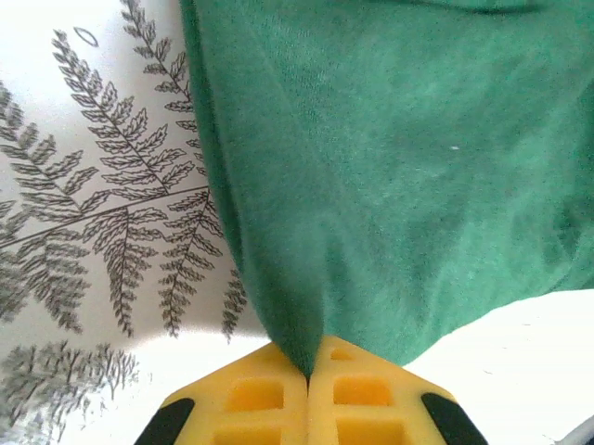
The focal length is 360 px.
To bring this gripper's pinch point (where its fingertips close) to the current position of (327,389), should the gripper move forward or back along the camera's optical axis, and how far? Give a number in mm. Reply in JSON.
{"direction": "back", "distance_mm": 27}

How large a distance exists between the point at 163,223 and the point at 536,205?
18.3cm

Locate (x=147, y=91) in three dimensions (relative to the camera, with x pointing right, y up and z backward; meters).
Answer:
(-0.040, 0.035, -0.095)

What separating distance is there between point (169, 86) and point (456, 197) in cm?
11.8

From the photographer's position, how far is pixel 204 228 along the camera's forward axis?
10.8cm

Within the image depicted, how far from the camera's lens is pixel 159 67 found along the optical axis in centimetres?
9.6

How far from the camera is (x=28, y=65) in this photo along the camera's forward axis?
8.1 centimetres

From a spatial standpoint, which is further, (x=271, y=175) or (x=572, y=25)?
(x=572, y=25)

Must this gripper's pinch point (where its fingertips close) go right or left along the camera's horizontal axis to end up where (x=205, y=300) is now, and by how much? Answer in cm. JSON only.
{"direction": "left", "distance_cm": 3.1}

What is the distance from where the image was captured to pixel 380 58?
0.122 metres

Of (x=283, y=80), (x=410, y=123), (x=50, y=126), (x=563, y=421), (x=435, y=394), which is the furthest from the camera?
(x=563, y=421)

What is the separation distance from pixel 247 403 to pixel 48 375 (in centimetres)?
5.6

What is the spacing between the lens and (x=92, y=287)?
94mm

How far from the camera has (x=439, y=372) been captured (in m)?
0.181

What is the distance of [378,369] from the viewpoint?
0.073 m

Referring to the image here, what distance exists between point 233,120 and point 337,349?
64 mm

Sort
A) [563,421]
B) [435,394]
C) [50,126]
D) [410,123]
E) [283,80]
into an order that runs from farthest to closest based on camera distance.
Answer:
[563,421] > [410,123] > [283,80] > [50,126] > [435,394]

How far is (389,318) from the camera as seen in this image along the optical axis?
13.7 cm

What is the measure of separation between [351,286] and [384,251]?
2.1cm

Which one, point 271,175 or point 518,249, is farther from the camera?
point 518,249

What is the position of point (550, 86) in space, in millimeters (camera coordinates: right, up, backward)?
(124, 68, -177)

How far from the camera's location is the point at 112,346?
0.321ft

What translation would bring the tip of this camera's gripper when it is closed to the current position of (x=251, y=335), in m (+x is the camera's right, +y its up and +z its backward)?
(-0.018, -0.003, -0.027)

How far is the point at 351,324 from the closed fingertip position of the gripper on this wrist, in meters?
0.036

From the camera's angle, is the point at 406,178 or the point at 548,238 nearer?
the point at 406,178

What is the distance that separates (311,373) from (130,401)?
63 mm

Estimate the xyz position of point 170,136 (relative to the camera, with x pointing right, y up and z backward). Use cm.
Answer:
(-3.6, 2.4, -9.9)
